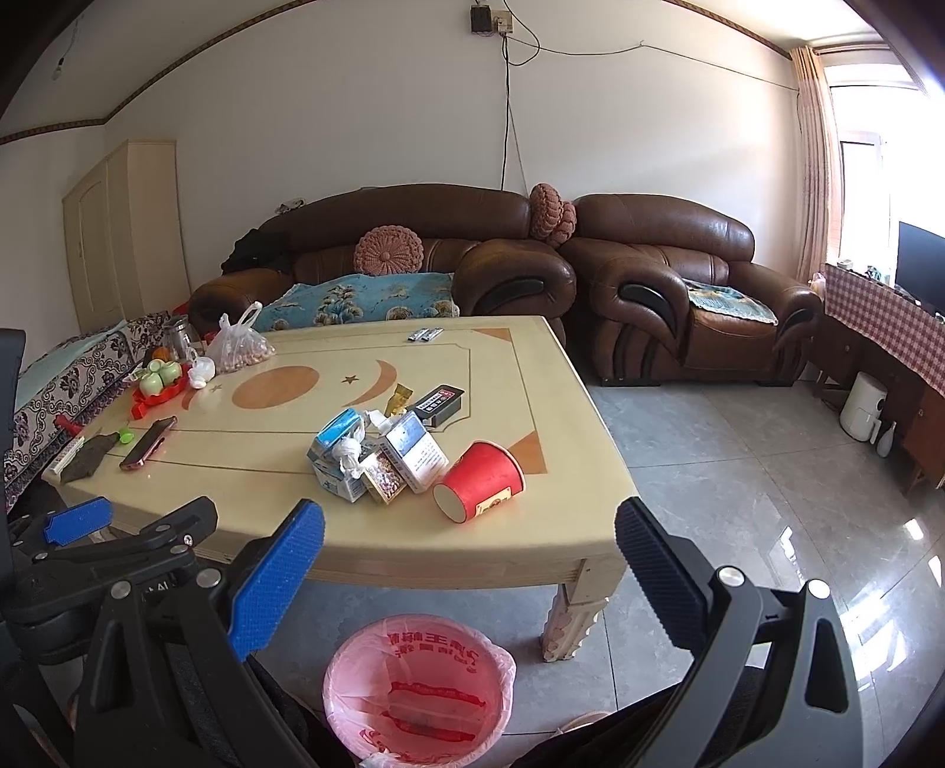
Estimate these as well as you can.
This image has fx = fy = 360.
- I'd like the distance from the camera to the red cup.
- ~39 centimetres.
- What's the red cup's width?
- ~7 centimetres.
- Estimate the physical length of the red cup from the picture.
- ~10 centimetres.
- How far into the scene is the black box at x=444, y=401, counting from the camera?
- ~58 centimetres.
